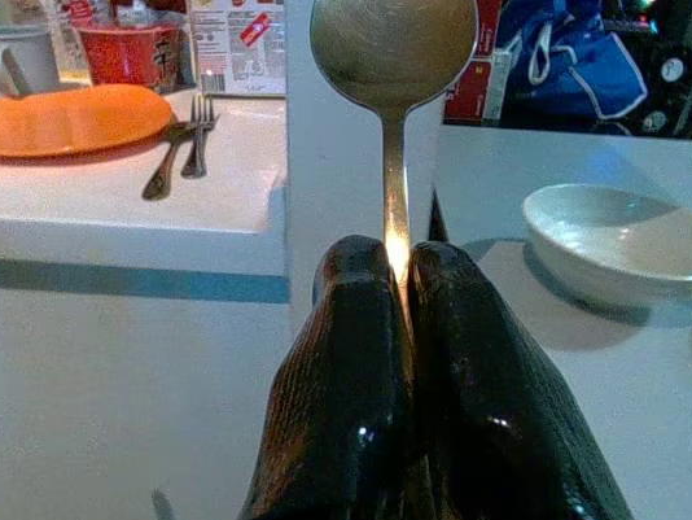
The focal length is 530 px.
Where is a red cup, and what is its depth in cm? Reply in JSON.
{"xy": [141, 56], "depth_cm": 62.5}
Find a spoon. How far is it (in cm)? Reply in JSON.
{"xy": [395, 11], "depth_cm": 12.5}
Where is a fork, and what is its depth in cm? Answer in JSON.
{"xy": [202, 117], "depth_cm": 56.2}
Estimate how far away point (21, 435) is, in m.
0.473
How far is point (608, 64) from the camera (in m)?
0.909
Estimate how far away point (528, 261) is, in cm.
47.2
